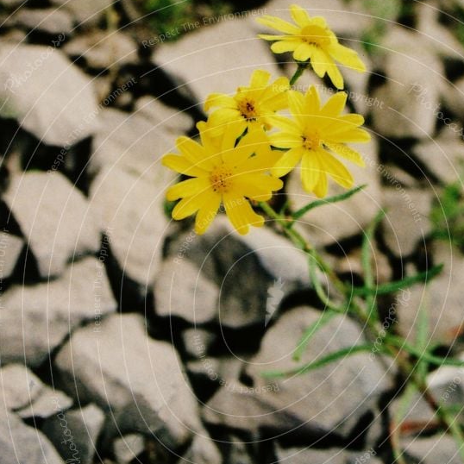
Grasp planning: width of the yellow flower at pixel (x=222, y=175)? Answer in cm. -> 2.6 centimeters
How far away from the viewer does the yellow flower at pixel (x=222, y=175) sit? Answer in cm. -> 16.9 centimeters
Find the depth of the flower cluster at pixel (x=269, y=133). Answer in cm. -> 17.1 centimeters
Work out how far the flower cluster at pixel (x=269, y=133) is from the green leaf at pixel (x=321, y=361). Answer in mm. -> 56 millimeters
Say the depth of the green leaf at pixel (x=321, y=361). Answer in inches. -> 7.4 inches
